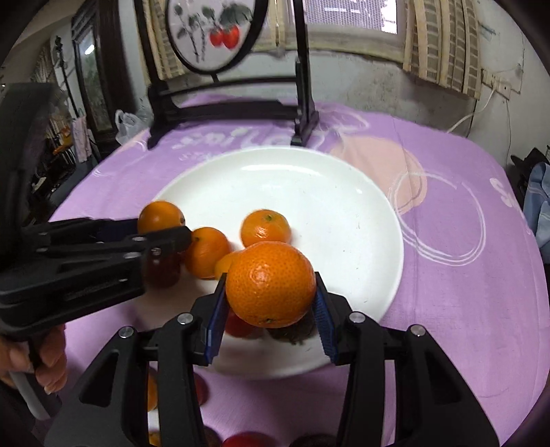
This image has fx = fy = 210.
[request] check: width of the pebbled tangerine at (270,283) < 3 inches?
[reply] Yep
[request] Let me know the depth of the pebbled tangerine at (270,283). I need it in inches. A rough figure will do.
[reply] Roughly 3 inches from the viewpoint.
